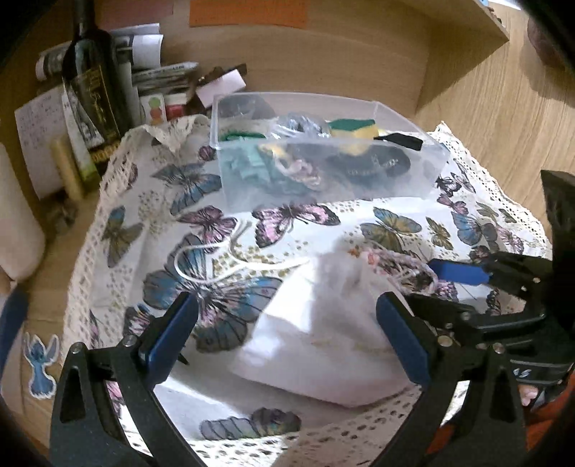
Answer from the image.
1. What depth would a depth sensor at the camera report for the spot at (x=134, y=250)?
Around 5.8 inches
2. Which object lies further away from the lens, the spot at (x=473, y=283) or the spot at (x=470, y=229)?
The spot at (x=470, y=229)
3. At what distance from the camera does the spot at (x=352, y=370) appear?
Around 3.6 inches
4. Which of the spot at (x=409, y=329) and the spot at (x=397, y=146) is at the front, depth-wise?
The spot at (x=409, y=329)
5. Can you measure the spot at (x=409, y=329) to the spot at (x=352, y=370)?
Around 1.5 inches
